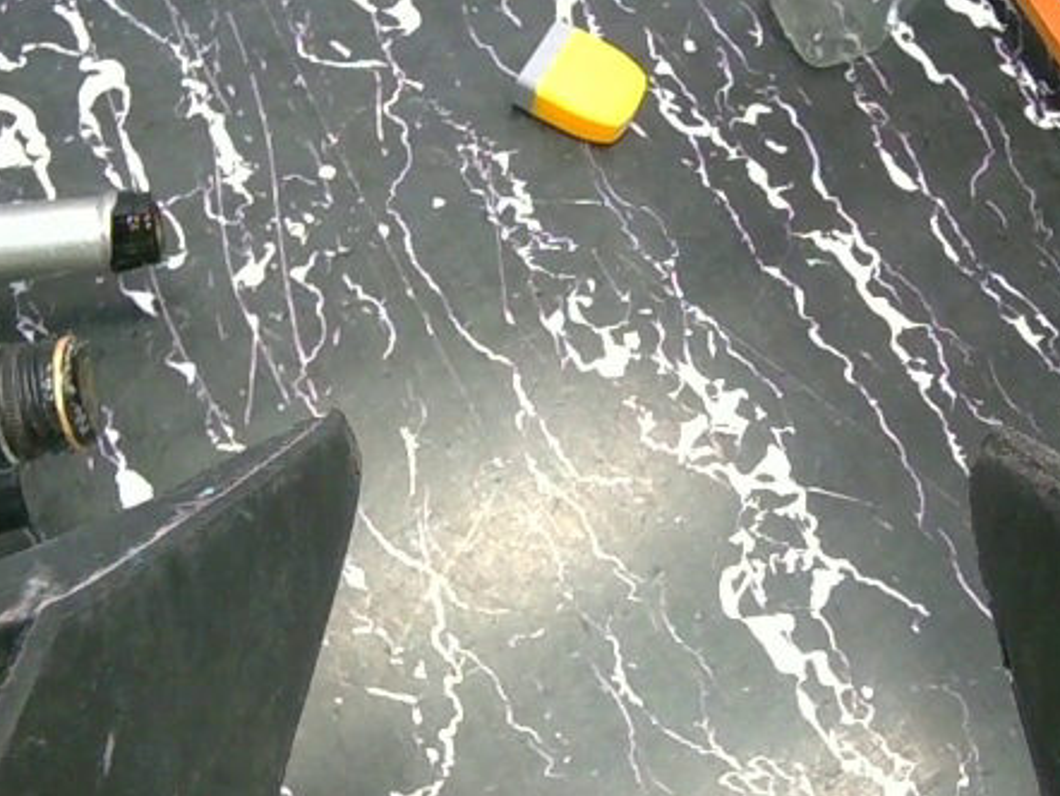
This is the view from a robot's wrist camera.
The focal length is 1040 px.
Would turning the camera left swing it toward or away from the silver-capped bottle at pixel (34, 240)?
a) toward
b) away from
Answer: a
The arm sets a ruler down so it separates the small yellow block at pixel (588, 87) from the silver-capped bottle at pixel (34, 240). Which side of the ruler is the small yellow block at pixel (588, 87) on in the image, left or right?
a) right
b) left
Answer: a
